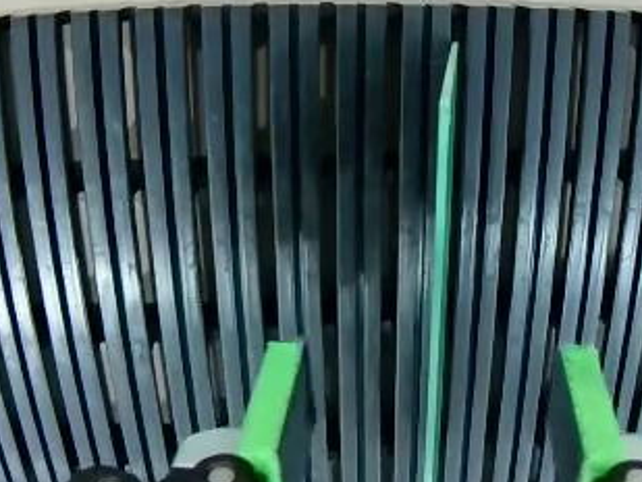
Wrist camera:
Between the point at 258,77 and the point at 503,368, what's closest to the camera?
The point at 258,77.
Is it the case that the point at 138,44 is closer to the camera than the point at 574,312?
Yes.
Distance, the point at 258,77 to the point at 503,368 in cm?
10.8 cm.
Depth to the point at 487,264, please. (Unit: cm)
19.6 cm.
